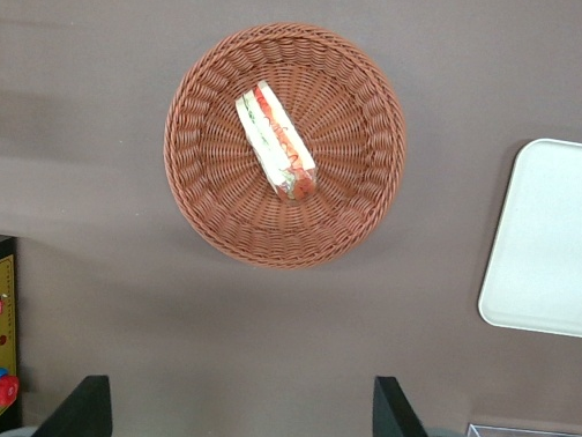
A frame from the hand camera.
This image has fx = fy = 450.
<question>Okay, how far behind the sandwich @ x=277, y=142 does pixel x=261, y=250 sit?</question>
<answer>~8.7 centimeters.</answer>
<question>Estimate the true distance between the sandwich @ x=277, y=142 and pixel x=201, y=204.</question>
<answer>~14.5 centimeters.</answer>
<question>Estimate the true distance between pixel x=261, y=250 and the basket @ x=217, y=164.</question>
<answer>~12.7 centimeters.</answer>
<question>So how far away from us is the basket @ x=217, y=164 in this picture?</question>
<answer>~59.4 centimeters.</answer>
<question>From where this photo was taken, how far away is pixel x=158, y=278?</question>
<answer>~63.3 centimeters.</answer>
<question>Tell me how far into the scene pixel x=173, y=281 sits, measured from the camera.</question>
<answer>~63.5 centimeters.</answer>
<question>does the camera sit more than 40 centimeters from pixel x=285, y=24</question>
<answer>Yes.</answer>
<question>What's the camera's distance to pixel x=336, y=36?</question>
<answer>~52.4 centimeters.</answer>
